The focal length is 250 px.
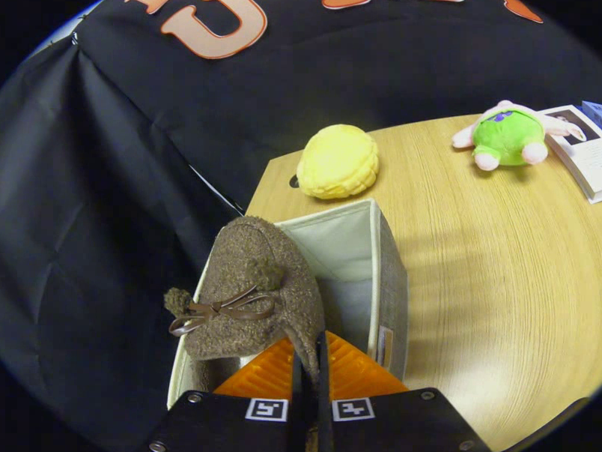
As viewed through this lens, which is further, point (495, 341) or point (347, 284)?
point (347, 284)

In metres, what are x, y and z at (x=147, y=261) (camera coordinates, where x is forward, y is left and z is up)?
(0.671, 0.495, -0.127)

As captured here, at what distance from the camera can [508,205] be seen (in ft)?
0.914

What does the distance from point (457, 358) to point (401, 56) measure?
679 mm

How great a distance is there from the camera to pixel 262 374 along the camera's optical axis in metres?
0.090

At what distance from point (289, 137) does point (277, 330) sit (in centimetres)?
69.4

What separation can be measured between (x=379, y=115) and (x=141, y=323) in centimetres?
98.2

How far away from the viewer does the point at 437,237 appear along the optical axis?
318mm

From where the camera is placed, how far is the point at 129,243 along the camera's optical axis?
0.629 m

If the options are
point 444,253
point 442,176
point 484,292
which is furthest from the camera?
point 442,176

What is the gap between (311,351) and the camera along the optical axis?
0.362 ft

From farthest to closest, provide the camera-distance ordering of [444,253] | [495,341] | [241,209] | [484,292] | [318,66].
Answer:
[241,209], [318,66], [444,253], [484,292], [495,341]

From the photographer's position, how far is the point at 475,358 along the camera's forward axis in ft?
0.616

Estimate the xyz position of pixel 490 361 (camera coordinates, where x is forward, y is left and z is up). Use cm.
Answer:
(17.3, -21.6, -17.8)

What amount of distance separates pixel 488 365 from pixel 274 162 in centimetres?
69.1

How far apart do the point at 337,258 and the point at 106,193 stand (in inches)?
28.95

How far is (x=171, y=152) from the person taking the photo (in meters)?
0.748

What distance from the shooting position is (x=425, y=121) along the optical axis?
19.70 inches

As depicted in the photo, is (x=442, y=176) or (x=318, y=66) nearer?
(x=442, y=176)

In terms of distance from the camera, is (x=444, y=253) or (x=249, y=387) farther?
(x=444, y=253)

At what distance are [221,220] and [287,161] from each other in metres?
0.430

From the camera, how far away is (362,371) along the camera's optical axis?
3.54 inches

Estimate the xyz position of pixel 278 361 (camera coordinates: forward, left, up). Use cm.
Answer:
(10.3, 1.2, -7.6)
